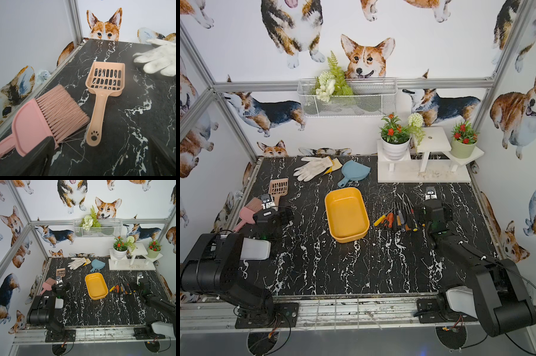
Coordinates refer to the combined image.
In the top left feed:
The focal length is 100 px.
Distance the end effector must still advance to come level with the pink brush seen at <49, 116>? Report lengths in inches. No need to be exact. Roughly 3in.
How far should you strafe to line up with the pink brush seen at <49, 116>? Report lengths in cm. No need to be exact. Left 10cm.
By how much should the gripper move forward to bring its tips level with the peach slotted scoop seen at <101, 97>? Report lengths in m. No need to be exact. Roughly 0.10m.
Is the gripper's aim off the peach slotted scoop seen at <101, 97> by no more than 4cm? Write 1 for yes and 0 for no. 1
